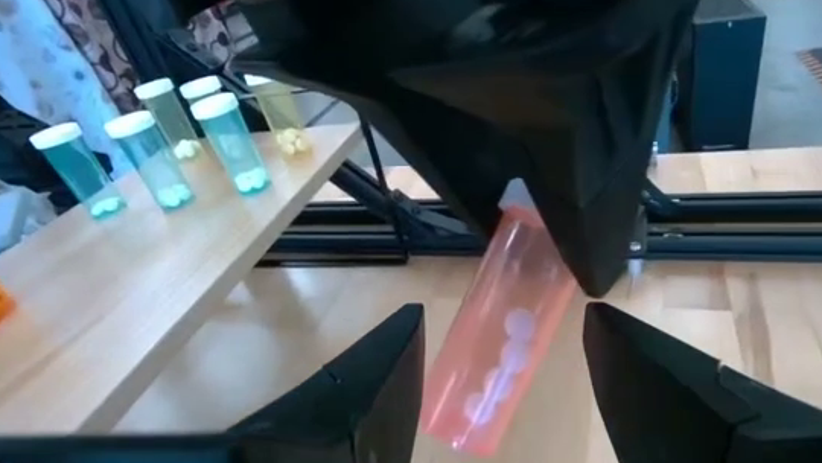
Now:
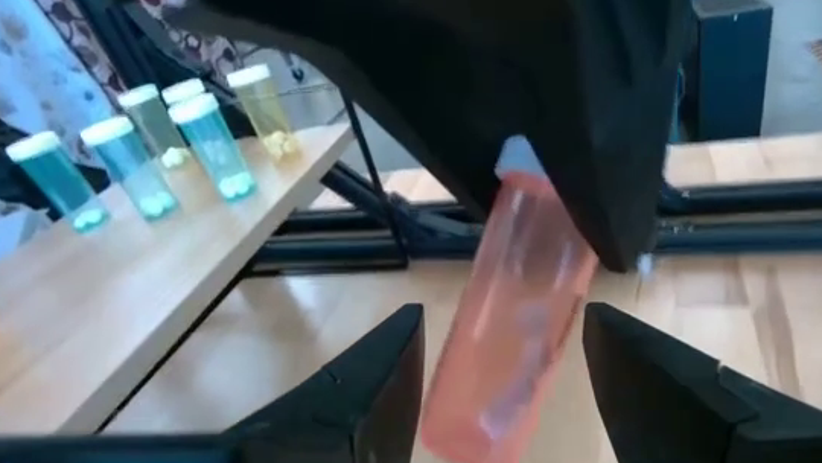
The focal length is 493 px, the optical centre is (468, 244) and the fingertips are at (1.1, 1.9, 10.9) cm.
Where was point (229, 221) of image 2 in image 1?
[244, 216]
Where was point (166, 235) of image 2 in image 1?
[182, 226]
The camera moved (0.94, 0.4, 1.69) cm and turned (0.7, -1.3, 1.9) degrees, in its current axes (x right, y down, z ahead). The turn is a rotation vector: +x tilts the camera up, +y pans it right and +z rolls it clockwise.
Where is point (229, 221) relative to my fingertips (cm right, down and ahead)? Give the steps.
Same point in image 1: (244, 216)
Lens distortion: small
Corrected for the turn = (244, 216) rotated by (-0.7, 1.3, -1.9) degrees = (257, 229)
Parallax in x = 257 - 229 = 28 px
Pixels from centre = 257 - 468 = -211 px
Depth = (focal length * move right - pixels from centre * move ahead) / parallax = (493 * 0.94 - (-211) * 1.69) / 28 = (463.42 - (-356.59)) / 28 = 820.01 / 28 = 29.3 cm
Right of the camera = (x - centre x) * depth / focal length = (229 - 468) * 29.3 / 493 = -14.2 cm
Down from the camera = (y - centre y) * depth / focal length = (221 - 244) * 29.3 / 493 = -1.4 cm
Offset = (right, down, depth) - fingertips = (-14.2, -1.4, 29.3) - (1.1, 1.9, 10.9) = (-15.3, -3.3, 18.4) cm
Is that point where the fingertips would close? no
